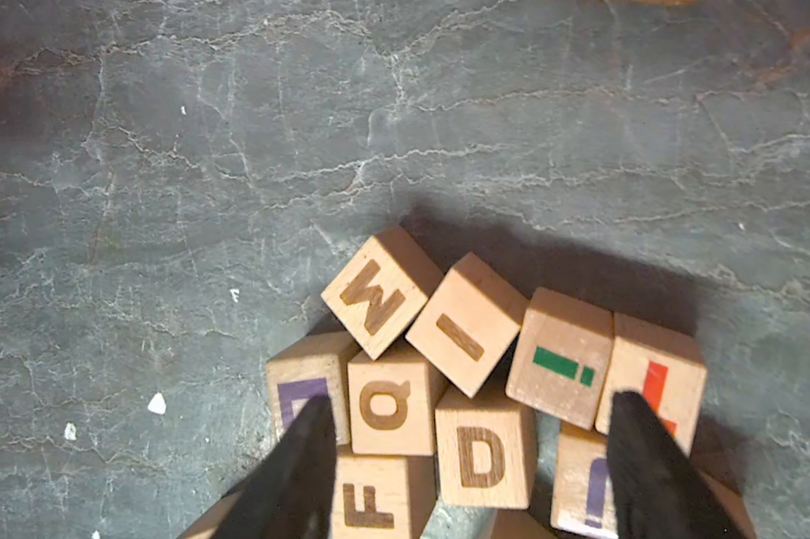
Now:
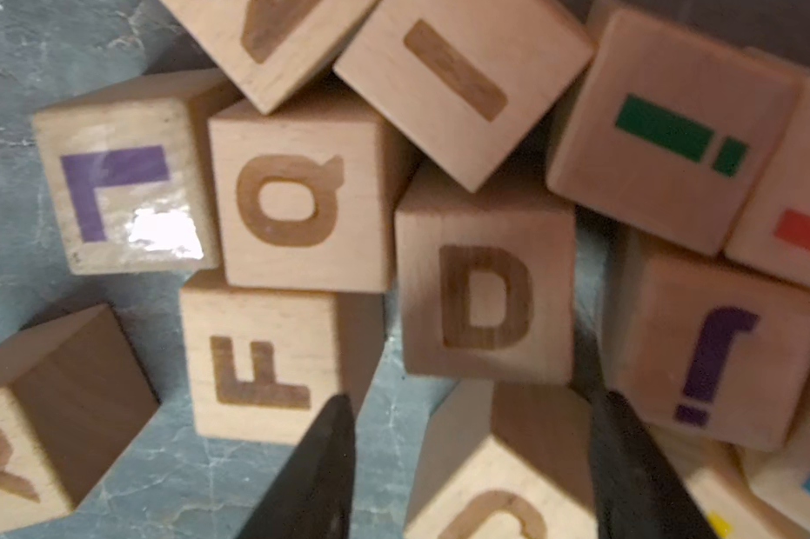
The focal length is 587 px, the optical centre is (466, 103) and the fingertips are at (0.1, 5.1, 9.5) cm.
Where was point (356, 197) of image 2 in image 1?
[416, 402]
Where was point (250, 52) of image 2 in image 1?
[368, 330]
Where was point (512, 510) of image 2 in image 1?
out of view
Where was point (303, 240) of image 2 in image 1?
[390, 426]
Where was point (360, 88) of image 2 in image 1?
[417, 346]
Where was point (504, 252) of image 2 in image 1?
[488, 430]
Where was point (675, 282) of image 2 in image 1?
[573, 444]
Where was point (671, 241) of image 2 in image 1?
[568, 421]
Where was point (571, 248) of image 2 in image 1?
[524, 429]
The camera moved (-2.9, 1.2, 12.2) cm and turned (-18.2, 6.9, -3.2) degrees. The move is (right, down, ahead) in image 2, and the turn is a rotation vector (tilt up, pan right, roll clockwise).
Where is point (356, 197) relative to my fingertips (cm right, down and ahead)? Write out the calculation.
Match in image 1: (416, 402)
Lens distortion: small, but non-square pixels can throw off triangulation
Depth by eye ≈ 10.0 cm
Right of the camera = (x - centre x) * depth / focal length = (356 - 466) * 10.0 / 587 = -1.9 cm
Down from the camera = (y - centre y) * depth / focal length = (197 - 103) * 10.0 / 587 = 1.6 cm
From the fingertips = (right, down, depth) - fingertips = (-1.9, 1.6, 10.0) - (0.1, 5.1, 9.5) = (-2.0, -3.5, 0.5) cm
Would closing now pinch that exact spot? no
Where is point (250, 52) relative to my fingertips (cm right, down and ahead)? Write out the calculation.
Match in image 1: (368, 330)
Lens distortion: small, but non-square pixels can throw off triangulation
Depth by eye ≈ 9.6 cm
Right of the camera = (x - centre x) * depth / focal length = (250 - 466) * 9.6 / 587 = -3.5 cm
Down from the camera = (y - centre y) * depth / focal length = (52 - 103) * 9.6 / 587 = -0.8 cm
From the fingertips = (right, down, depth) - fingertips = (-3.5, -0.8, 9.6) - (0.1, 5.1, 9.5) = (-3.6, -5.9, 0.1) cm
Would closing now pinch that exact spot? no
